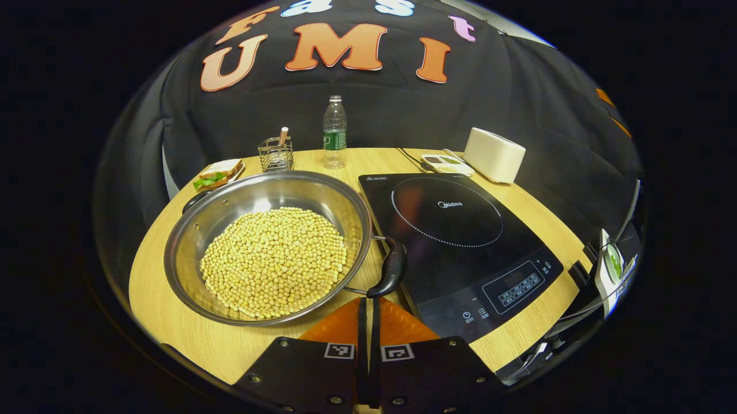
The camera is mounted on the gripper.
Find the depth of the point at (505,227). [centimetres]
About 23.9 cm.

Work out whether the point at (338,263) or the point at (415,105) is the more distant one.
The point at (415,105).

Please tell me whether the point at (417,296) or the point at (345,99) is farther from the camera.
The point at (345,99).

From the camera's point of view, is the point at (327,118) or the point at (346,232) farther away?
The point at (327,118).

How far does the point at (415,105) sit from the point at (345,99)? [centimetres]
About 29.0 cm.

